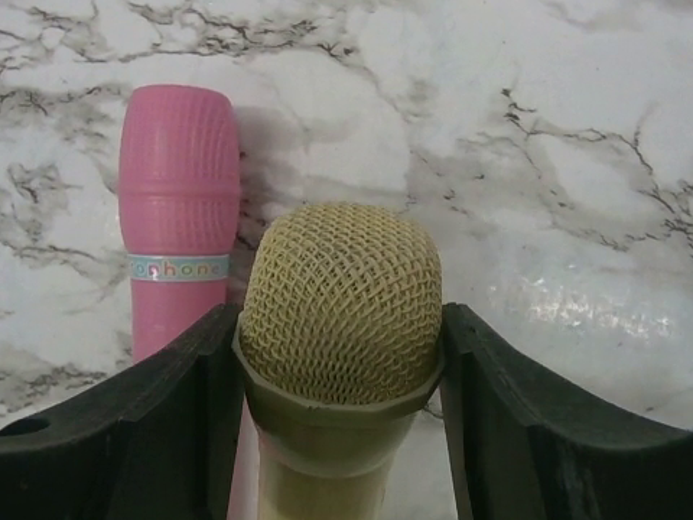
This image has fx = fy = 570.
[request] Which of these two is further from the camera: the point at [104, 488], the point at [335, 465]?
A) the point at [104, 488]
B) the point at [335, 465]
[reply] B
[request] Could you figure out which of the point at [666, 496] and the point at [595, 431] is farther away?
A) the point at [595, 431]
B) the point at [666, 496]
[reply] A
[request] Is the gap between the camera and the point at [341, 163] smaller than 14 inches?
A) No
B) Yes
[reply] B
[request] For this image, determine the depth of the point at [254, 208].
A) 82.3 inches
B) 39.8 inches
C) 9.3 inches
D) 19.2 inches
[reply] C
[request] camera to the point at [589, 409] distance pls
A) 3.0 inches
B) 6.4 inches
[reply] A
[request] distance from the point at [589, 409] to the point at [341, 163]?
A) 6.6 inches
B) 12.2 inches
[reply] A
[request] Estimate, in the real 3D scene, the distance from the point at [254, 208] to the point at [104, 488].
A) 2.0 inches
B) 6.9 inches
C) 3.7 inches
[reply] B
